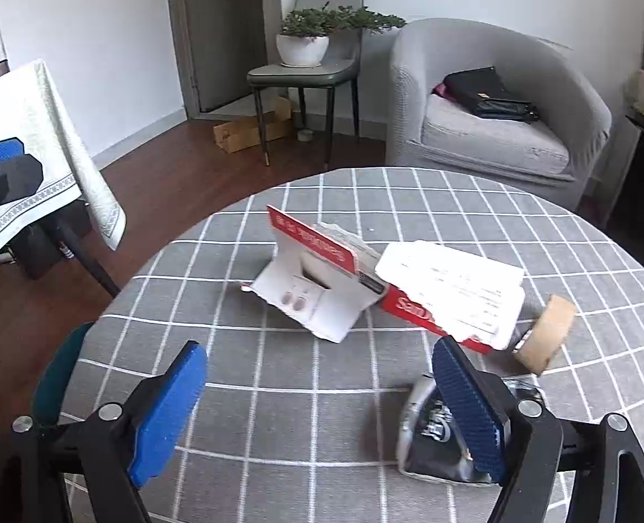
Question: distance from camera to point <366, 94>? Give it in centimeters. Tell me briefly.
Answer: The camera is separated from point <366, 94> by 149.4 cm.

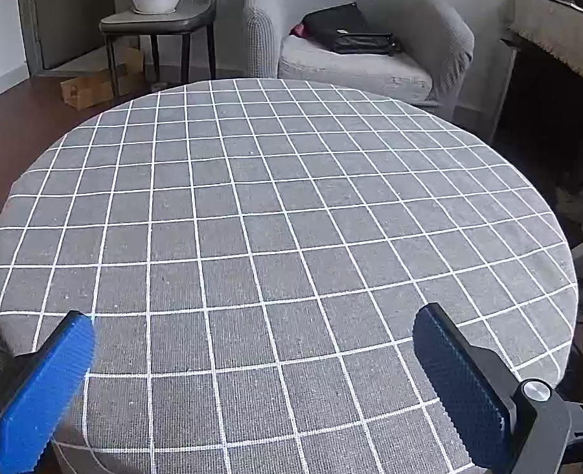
Question: distance from camera to point <70, 383>? Give it in centimeters. Tell me briefly.
Answer: The camera is separated from point <70, 383> by 9.1 cm.

